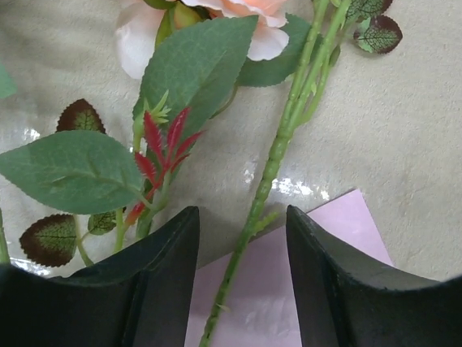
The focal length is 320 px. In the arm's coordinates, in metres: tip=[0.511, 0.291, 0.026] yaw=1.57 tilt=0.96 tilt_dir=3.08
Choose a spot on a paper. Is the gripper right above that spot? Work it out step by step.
Paper: pixel (257, 332)
Going straight down, the gripper lands at: (241, 212)
Offset right in the image ≈ 0.008 m
Offset up in the image ≈ -0.058 m
Image right, in the arm's axes = (cos(yaw), sin(yaw)) = (cos(1.57), sin(1.57)) = (0.001, 1.000)
Image up, in the arm's axes = (-sin(yaw), cos(yaw)) = (-1.000, 0.001)
Move = offset right * image right + offset up * image up = 0.008 * (0.001, 1.000) + (-0.058) * (-1.000, 0.001) = (0.058, 0.008) m
Target = tip + move = (0.511, 0.291) + (0.058, 0.008) = (0.569, 0.299) m
Length of the move = sqrt(0.058^2 + 0.008^2) = 0.059 m
Lined up (within 0.02 m)? 0.059 >= 0.02, so no
